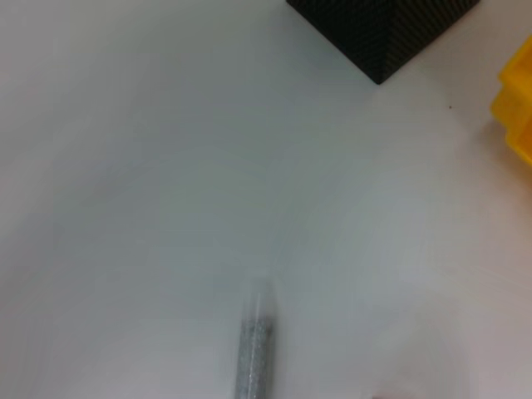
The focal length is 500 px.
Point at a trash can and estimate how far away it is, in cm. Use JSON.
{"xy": [519, 109], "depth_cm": 18.4}
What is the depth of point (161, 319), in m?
0.228
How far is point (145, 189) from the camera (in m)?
0.247
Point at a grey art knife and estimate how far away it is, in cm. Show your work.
Location: (253, 350)
Endpoints: (239, 338), (275, 341)
Size in pixels = √((275 - 239)² + (341 - 338)²) = 36 px
Actual size ≈ 1.6 cm
Depth = focal length × actual size / size in pixels = 500 × 1.6 / 36 = 22.2 cm
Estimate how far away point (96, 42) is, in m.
0.274
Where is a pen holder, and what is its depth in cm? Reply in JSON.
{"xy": [382, 34], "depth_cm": 21.2}
